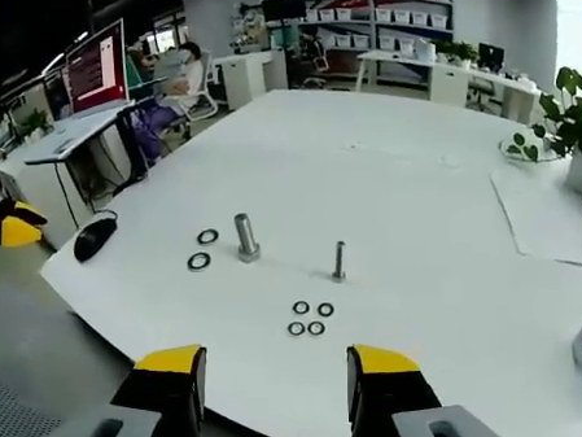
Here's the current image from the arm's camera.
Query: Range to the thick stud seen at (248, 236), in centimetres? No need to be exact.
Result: Maybe 35cm.
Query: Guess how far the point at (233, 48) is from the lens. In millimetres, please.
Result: It's about 4480mm away.
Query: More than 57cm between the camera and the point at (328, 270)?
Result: Nope
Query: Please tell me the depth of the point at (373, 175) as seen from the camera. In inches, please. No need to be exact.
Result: That's 21in.
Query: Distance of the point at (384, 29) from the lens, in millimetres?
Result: That's 4085mm.
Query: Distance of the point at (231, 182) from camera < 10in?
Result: Nope
